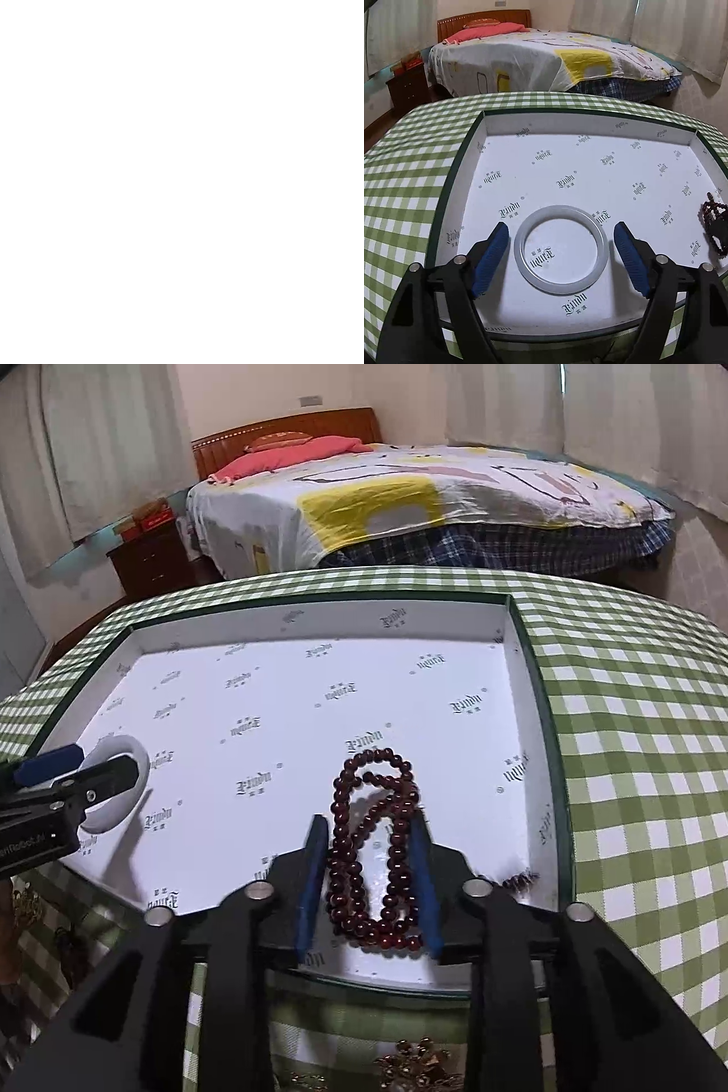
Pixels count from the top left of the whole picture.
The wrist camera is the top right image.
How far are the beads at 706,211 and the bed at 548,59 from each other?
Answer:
Looks like 41.2cm.
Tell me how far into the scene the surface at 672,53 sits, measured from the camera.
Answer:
I'd estimate 83.2cm.
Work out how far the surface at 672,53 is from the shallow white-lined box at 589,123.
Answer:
I'd say 152.1cm.
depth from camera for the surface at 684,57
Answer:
Estimated at 77.5cm.
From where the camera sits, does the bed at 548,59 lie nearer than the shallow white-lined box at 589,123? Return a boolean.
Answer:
false
